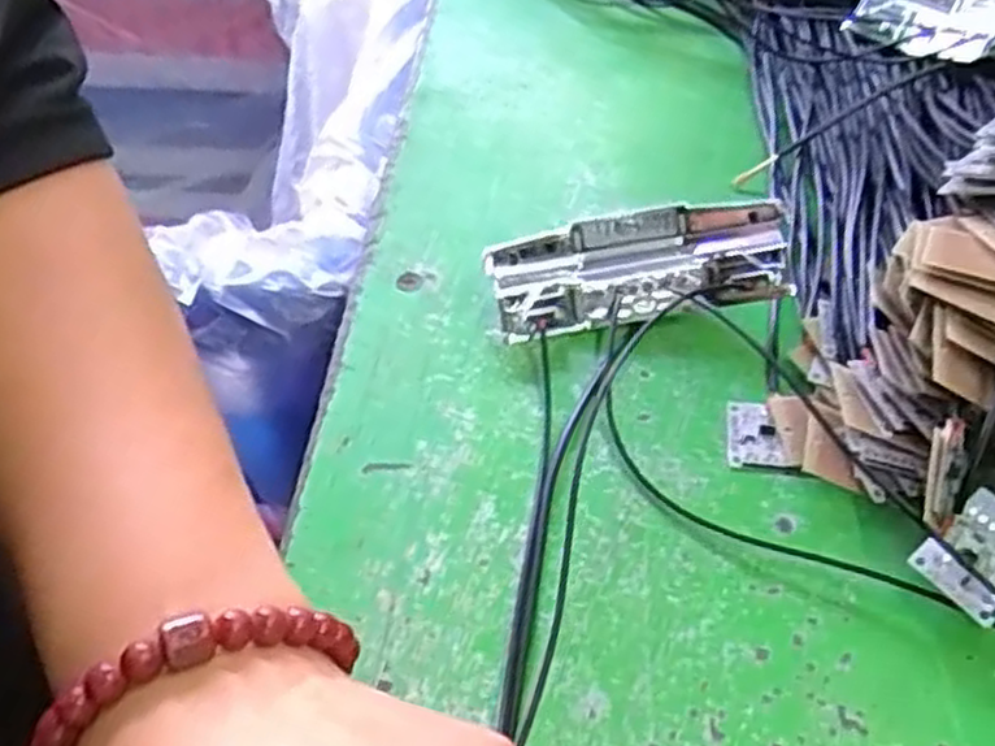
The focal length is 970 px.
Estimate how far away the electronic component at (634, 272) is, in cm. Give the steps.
Opposite edges: (493, 290), (785, 241)
Real size ≈ 10.0 cm
Apparent size = √((785 - 493)² + (290 - 241)²) = 296 px
Distance = focal length × real size / apparent size = 970 × 10.0 / 296 = 32.8 cm
